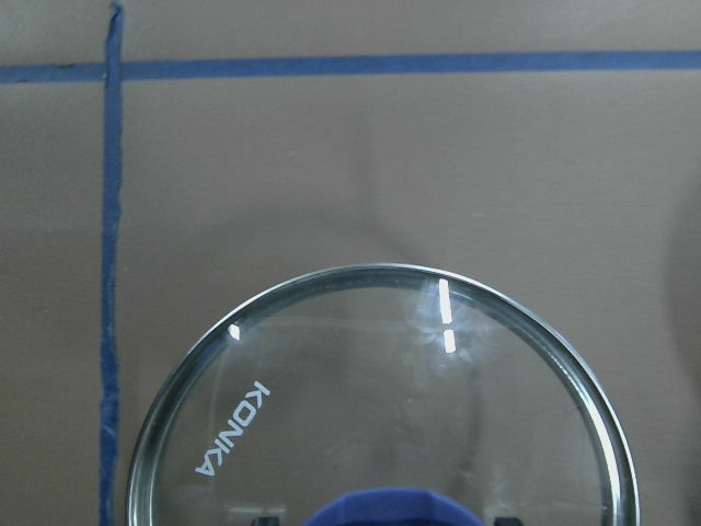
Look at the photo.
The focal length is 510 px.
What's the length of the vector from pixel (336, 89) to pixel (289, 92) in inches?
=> 0.9 inches.
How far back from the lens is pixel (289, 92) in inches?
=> 10.2 inches.
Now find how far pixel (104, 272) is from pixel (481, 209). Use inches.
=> 7.6 inches.
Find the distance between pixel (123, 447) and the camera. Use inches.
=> 9.9 inches.
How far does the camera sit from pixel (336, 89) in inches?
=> 10.2 inches.
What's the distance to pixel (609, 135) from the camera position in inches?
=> 10.0 inches.
